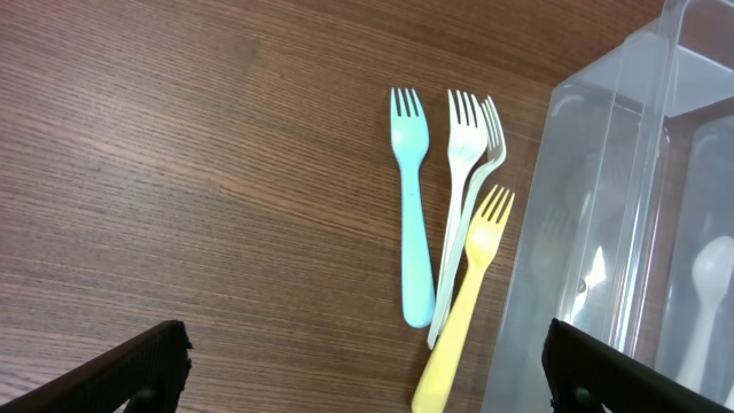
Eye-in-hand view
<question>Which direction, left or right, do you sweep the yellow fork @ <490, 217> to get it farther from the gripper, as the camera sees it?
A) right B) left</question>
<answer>A</answer>
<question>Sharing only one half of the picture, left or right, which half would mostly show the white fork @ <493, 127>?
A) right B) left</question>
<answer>A</answer>
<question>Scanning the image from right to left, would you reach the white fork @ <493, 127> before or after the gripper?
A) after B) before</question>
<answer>B</answer>
